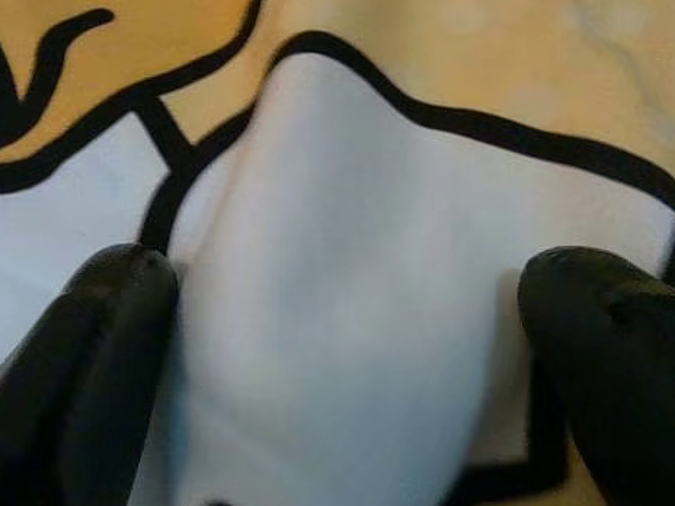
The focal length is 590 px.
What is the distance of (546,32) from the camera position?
0.13m

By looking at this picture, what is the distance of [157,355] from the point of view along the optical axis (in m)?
0.09

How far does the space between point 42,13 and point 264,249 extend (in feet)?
0.28

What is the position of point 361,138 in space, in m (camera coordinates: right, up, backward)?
(0.004, 0.021, -0.106)

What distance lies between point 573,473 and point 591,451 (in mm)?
17

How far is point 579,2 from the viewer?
13.9cm

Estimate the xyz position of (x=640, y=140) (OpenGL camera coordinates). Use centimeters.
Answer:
(6.0, 2.3, -12.0)

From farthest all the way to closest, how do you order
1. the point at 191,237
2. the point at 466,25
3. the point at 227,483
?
the point at 466,25 → the point at 191,237 → the point at 227,483

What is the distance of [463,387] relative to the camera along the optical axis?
0.10 metres

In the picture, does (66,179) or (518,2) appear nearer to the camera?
(66,179)

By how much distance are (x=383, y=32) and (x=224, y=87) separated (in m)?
0.04

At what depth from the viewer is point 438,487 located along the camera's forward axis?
9.3cm

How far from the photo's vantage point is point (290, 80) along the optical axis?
0.11 metres

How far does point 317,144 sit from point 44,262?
0.173ft

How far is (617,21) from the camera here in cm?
13.9

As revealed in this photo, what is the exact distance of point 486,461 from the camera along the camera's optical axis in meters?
0.10

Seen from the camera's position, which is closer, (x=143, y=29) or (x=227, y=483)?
(x=227, y=483)

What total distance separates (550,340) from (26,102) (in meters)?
0.11

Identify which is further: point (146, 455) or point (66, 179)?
point (66, 179)

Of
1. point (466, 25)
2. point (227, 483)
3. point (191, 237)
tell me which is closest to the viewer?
point (227, 483)

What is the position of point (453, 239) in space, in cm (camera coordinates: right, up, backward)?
(2.0, 0.2, -10.6)

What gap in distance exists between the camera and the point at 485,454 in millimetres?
98

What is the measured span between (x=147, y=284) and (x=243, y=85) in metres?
0.05
